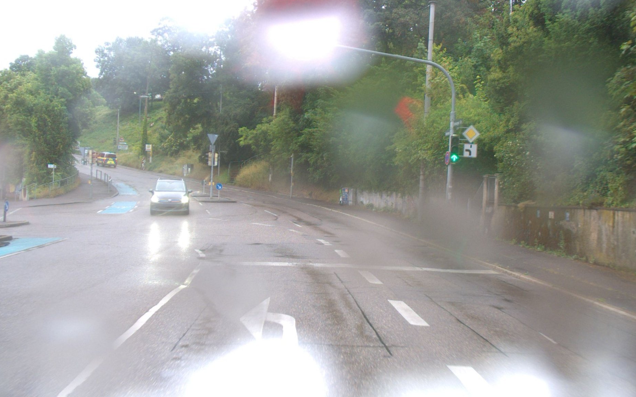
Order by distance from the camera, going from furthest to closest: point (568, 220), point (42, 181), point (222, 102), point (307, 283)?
point (222, 102) → point (42, 181) → point (568, 220) → point (307, 283)

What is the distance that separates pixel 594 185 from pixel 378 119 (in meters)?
15.4

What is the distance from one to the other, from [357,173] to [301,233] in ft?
53.8

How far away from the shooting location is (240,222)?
23.4m

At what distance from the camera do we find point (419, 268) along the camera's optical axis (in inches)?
467

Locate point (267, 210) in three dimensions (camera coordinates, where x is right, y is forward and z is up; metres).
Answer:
(-2.76, 30.35, -0.62)

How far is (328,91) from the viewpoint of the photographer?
4300cm

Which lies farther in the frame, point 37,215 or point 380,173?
point 380,173

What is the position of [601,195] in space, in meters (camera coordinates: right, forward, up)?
(6.71, 13.00, 0.07)

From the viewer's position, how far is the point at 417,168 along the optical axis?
84.5 feet

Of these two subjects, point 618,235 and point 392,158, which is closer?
point 618,235

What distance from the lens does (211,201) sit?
36032mm

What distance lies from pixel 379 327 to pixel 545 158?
1203 cm

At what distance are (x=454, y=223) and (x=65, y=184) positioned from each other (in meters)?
33.8

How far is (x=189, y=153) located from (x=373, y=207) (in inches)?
1801

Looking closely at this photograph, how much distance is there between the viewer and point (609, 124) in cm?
1329

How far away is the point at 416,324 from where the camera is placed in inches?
264

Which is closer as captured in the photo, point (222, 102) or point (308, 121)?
point (308, 121)

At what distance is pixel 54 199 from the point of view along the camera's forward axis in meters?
35.9

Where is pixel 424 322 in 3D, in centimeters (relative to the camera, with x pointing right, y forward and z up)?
(134, 692, -148)

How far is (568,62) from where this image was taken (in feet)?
46.2

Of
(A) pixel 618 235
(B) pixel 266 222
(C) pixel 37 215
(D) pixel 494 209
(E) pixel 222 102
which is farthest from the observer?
(E) pixel 222 102

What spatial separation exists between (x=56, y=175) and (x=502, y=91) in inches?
1316
